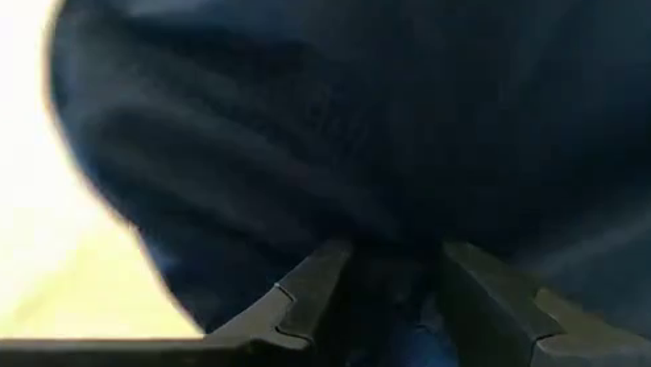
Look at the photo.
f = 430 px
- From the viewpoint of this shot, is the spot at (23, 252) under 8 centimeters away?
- No
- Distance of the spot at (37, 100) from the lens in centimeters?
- ~20.9 centimeters
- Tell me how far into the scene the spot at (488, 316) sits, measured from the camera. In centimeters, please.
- ~6.9 centimeters
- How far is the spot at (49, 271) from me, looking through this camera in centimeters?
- ~19.1 centimeters
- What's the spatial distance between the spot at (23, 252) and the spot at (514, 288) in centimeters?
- ~20.9 centimeters
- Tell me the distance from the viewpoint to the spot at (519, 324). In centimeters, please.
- ~6.0 centimeters
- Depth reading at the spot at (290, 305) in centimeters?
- ~6.5 centimeters
